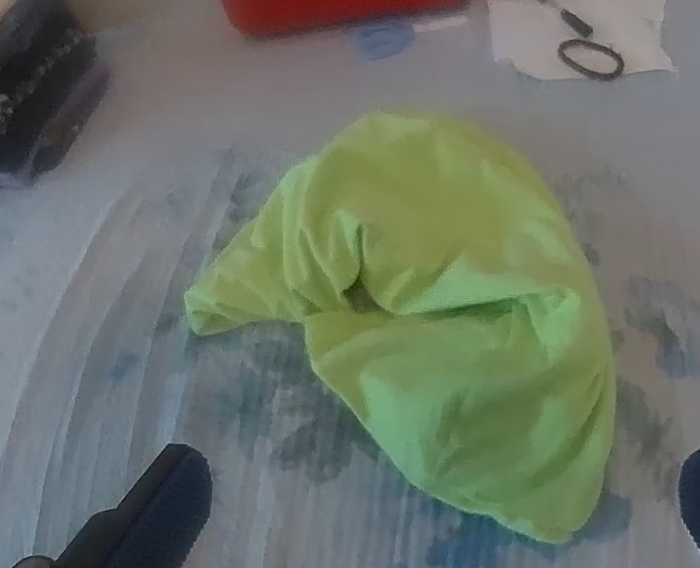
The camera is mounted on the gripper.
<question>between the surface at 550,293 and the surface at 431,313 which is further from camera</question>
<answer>The surface at 431,313.</answer>
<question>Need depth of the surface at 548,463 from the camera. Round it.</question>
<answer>25 cm.</answer>
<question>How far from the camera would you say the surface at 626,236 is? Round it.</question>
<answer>39 cm.</answer>
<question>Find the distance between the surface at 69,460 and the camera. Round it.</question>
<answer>40 cm.</answer>
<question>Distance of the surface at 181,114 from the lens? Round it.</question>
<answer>61 cm.</answer>
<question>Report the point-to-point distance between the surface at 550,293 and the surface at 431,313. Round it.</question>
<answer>8 cm.</answer>
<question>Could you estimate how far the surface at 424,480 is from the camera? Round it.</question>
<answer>28 cm.</answer>
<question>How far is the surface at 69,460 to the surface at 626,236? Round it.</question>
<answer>47 cm.</answer>
